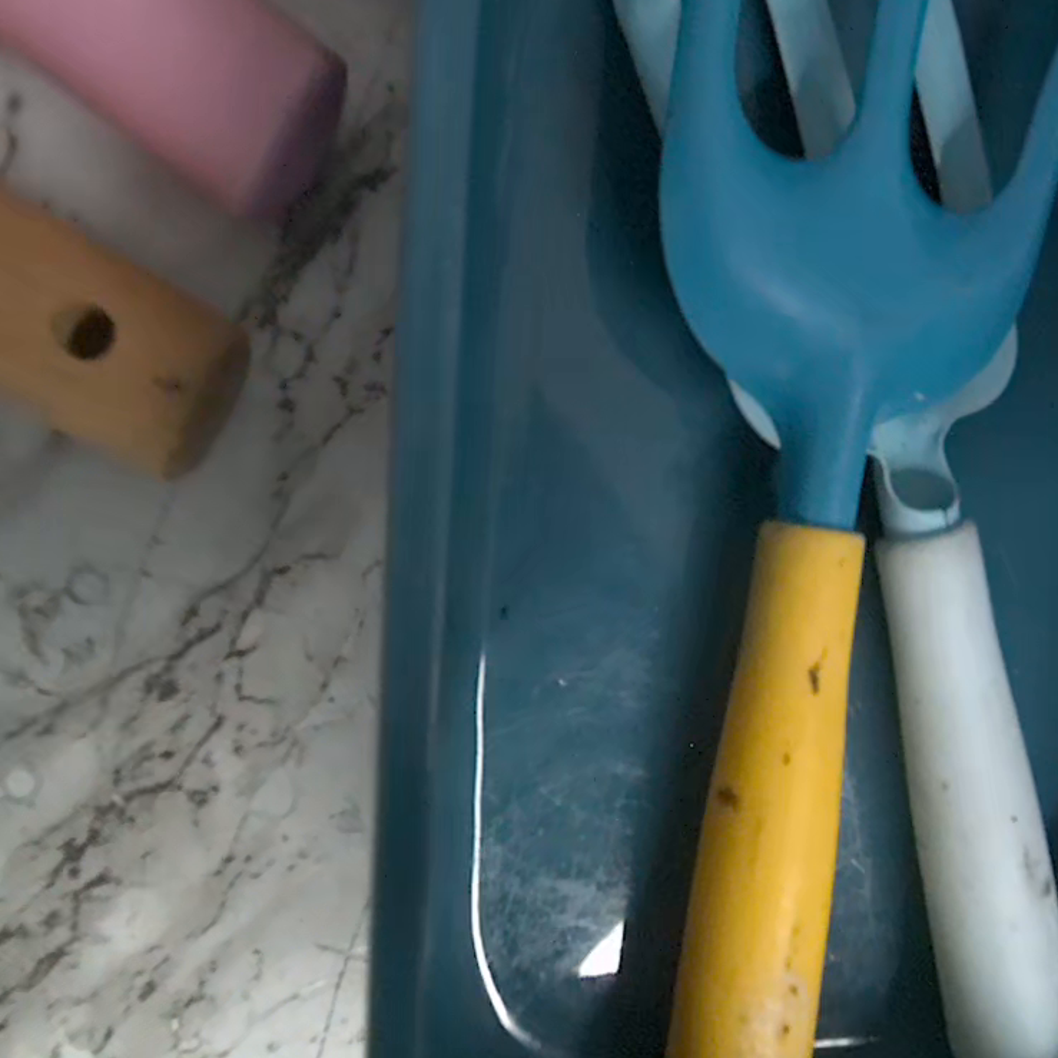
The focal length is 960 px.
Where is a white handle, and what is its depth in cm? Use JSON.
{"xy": [969, 753], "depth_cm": 16.2}
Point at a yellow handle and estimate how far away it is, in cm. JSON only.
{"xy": [763, 862], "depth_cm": 14.9}
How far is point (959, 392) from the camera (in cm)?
16.5
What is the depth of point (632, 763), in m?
0.162
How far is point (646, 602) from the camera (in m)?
0.160
